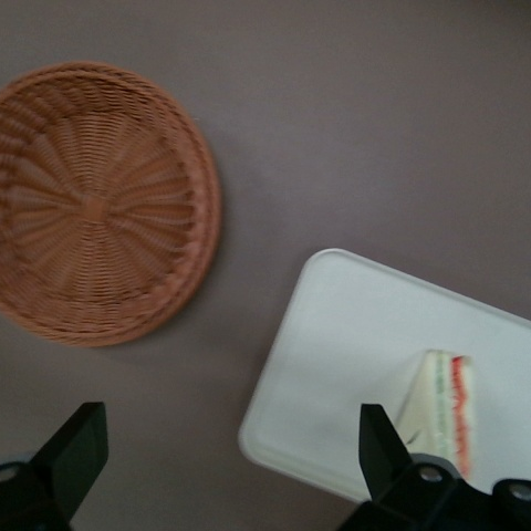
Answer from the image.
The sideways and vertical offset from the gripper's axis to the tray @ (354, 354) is 11.3 centimetres to the right and 9.7 centimetres down.
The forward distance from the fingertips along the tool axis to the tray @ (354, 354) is 31.6 centimetres.
